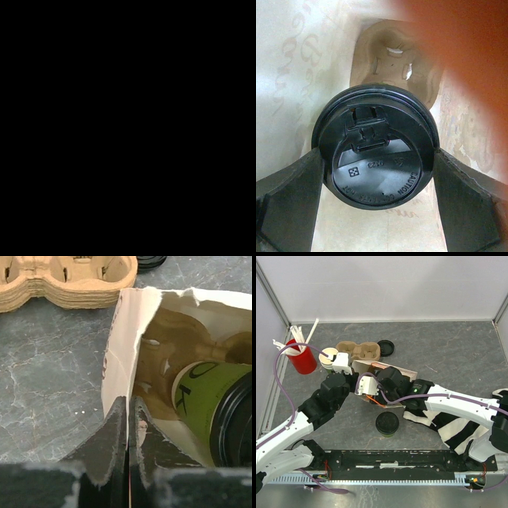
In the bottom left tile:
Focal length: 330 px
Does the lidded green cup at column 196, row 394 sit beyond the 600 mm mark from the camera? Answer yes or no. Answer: No
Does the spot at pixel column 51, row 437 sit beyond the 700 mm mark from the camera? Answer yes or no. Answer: No
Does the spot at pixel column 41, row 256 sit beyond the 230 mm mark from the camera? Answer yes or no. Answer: Yes
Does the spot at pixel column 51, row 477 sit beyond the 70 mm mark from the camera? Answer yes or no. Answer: No
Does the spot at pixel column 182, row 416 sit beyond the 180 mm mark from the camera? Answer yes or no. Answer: Yes
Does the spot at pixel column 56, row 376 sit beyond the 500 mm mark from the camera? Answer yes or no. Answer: No
